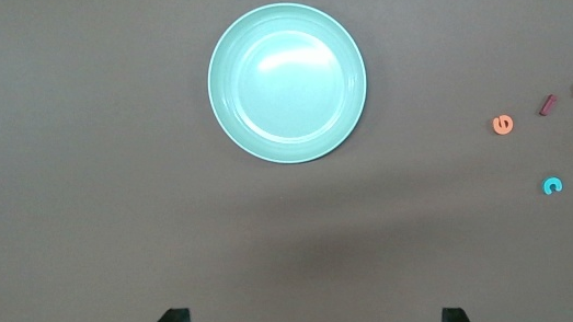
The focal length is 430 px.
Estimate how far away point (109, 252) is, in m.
0.586
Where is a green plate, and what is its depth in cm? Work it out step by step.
Pixel: (287, 82)
Edges: (287, 3), (287, 163)
Apparent size = 163 - 3 = 160 px
Real size ~ 20.0 cm
Depth = focal length * real size / apparent size = 430 * 20.0 / 160 = 53.8 cm
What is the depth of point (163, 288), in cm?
59.5
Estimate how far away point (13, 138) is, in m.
0.562
